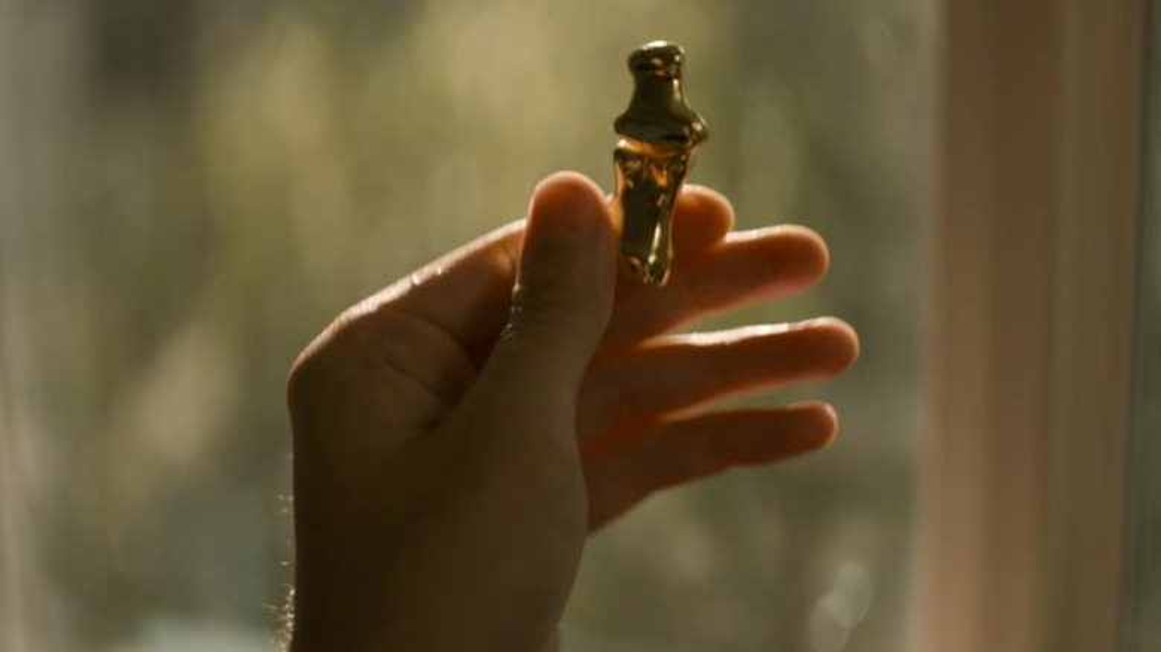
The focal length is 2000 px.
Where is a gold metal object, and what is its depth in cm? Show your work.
Pixel: (654, 160)
Endpoints: (642, 282), (663, 40)
Apparent span = √((663 − 642)² + (282 − 40)²) = 243 px
Real span ≈ 5.4 cm
Depth = focal length × real span / apparent span = 2000 × 5.4 / 243 = 44.4 cm
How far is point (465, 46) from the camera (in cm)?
59.6
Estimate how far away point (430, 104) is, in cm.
60.7
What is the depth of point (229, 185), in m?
0.656
